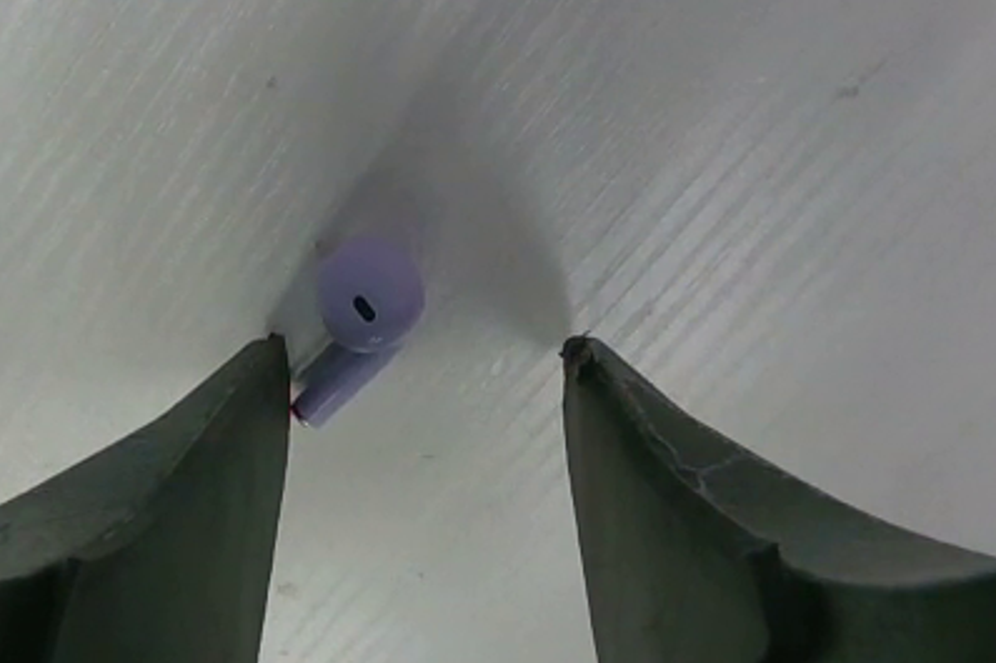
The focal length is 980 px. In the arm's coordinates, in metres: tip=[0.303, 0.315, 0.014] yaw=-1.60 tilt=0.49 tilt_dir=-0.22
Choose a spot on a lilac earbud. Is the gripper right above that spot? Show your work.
Lilac earbud: pixel (369, 281)
Spot straight below the gripper: (423, 345)
Error right in the picture ~ -0.008 m
Error up in the picture ~ 0.012 m
Picture right, in the arm's axes = (cos(yaw), sin(yaw)) = (cos(-1.60), sin(-1.60)) = (-0.029, -1.000)
Picture up, in the arm's axes = (-sin(yaw), cos(yaw)) = (1.000, -0.029)
Move = error right * picture right + error up * picture up = -0.008 * (-0.029, -1.000) + 0.012 * (1.000, -0.029) = (0.012, 0.008) m
Target = tip + move = (0.303, 0.315) + (0.012, 0.008) = (0.315, 0.323) m
Distance to move = sqrt(0.012**2 + 0.008**2) = 0.014 m
Lined up (within 0.02 m)? 0.014 < 0.02, so yes
